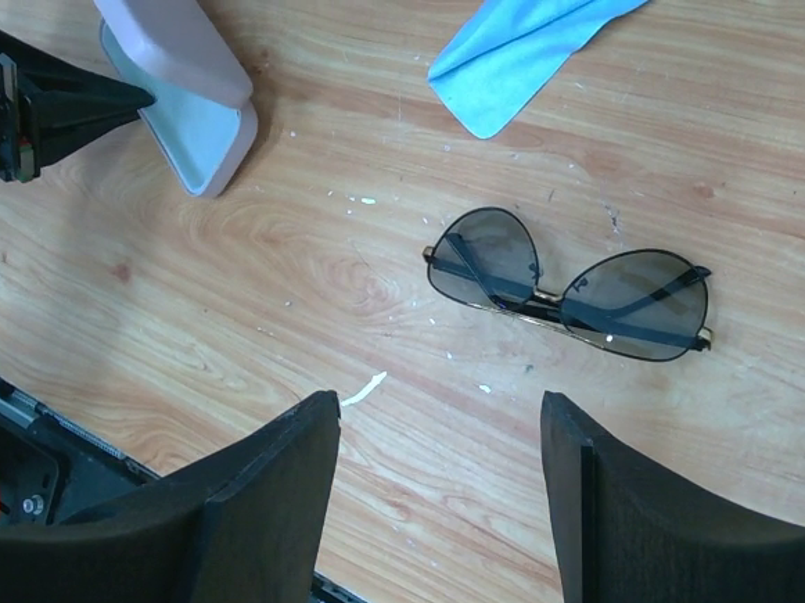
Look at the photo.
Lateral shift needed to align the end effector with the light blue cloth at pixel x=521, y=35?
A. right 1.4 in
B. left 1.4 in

A

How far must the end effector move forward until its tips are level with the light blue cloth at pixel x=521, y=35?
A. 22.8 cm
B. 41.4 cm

A

